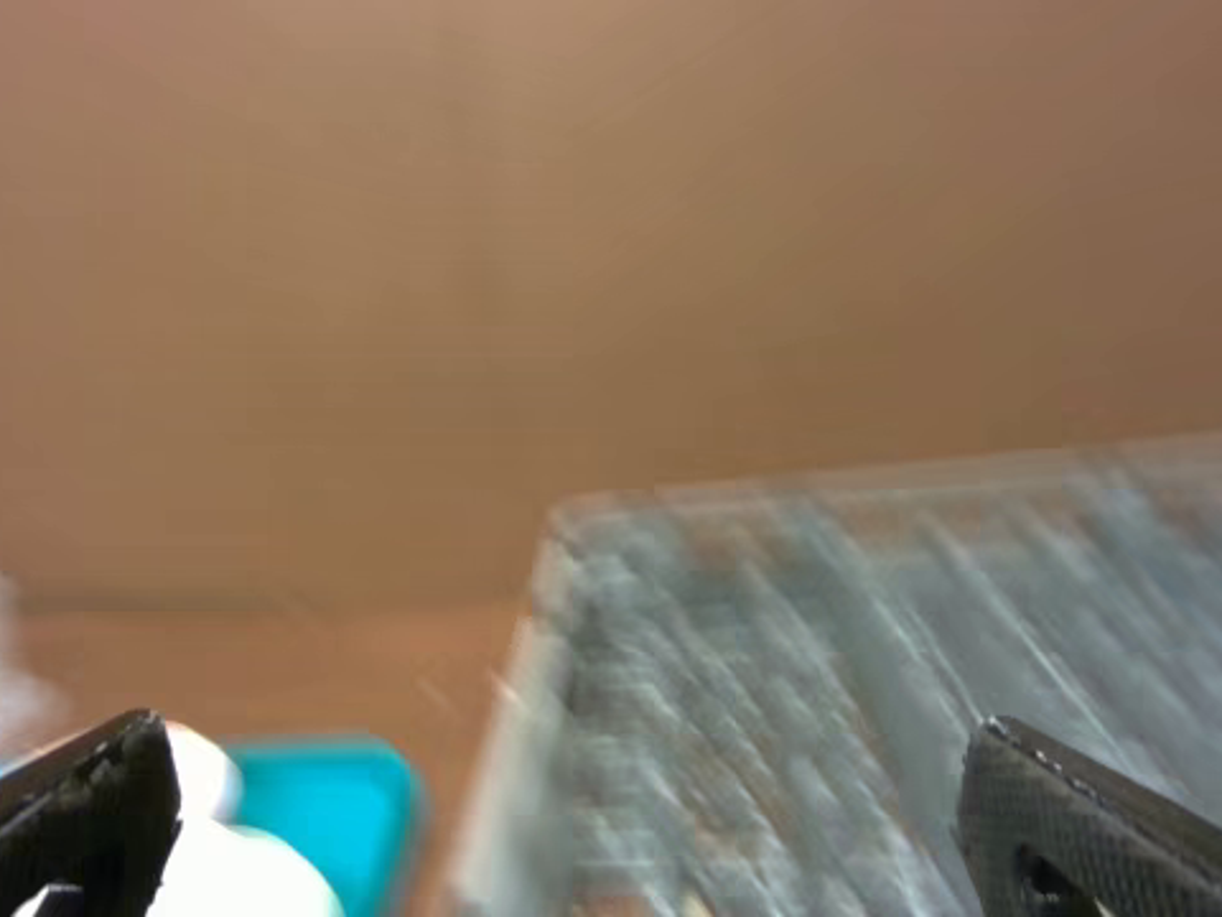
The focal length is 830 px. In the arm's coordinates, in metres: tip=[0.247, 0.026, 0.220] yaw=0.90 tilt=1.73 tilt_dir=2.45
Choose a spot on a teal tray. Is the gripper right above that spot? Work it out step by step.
Teal tray: pixel (332, 790)
Where the gripper would land: below the picture
Gap right in the picture ≈ -0.165 m
Gap up in the picture ≈ 0.325 m
Picture right, in the arm's axes = (cos(yaw), sin(yaw)) = (cos(0.90), sin(0.90)) = (0.622, 0.783)
Picture up, in the arm's axes = (-sin(yaw), cos(yaw)) = (-0.783, 0.622)
Move = gap right × picture right + gap up × picture up = -0.165 × (0.622, 0.783) + 0.325 × (-0.783, 0.622) = (-0.357, 0.073) m
Goal = tip + move = (0.247, 0.026) + (-0.357, 0.073) = (-0.110, 0.099) m
Distance to move = √((-0.357)² + 0.073²) = 0.364 m
Lined up (within 0.02 m)? 0.364 ≥ 0.02, so no
